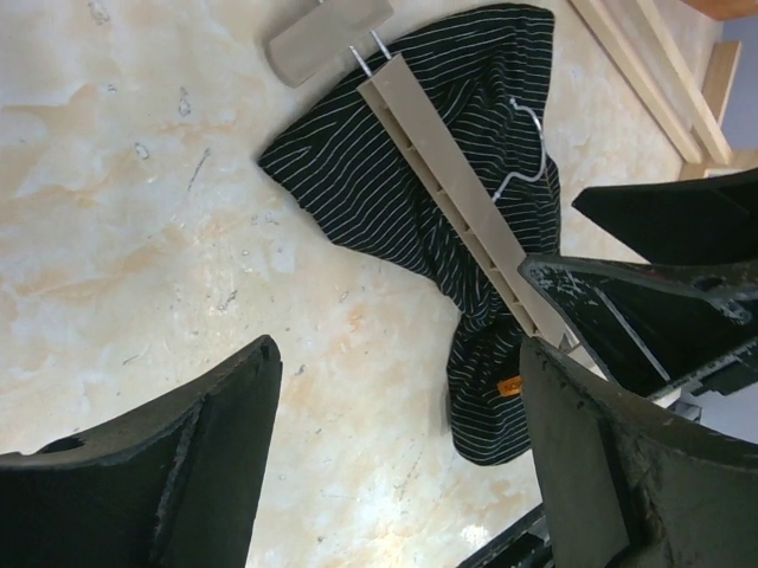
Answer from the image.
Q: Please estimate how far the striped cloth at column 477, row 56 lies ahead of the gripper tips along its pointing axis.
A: 0.204 m
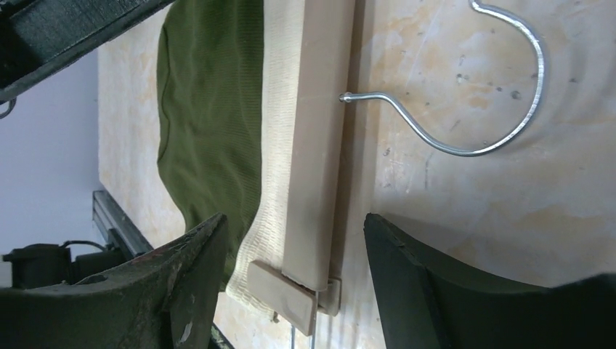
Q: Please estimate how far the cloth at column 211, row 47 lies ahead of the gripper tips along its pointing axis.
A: 0.164 m
